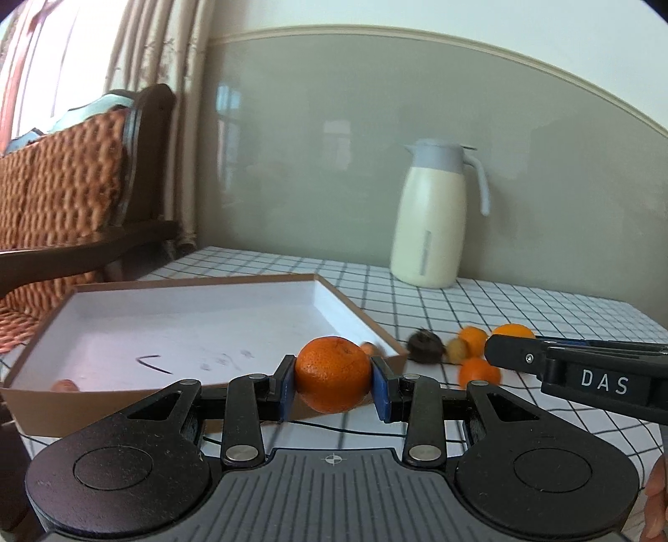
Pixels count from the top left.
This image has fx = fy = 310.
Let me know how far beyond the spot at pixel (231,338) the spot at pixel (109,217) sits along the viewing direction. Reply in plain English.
200 mm, approximately.
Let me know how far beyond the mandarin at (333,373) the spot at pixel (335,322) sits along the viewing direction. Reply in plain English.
251 mm, approximately.
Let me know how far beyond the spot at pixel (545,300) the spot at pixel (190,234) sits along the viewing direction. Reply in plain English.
162 mm, approximately.
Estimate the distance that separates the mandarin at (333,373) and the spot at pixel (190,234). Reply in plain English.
The distance is about 705 mm.
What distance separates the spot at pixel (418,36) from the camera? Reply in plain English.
521 mm from the camera.
